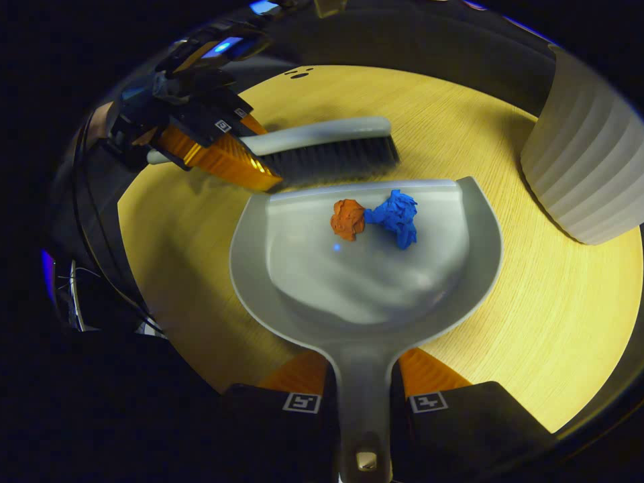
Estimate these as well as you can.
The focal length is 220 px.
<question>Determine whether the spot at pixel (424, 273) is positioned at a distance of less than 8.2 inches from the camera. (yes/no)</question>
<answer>Yes.</answer>
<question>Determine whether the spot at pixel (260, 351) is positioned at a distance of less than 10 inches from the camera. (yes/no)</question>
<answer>Yes.</answer>
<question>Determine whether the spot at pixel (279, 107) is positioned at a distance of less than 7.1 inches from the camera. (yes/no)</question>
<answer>No.</answer>
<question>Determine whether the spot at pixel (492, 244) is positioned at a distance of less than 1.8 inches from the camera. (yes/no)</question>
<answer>No.</answer>
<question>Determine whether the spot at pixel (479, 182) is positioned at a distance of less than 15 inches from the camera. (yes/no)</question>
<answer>Yes.</answer>
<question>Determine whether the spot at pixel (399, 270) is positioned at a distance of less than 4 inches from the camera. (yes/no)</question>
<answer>No.</answer>
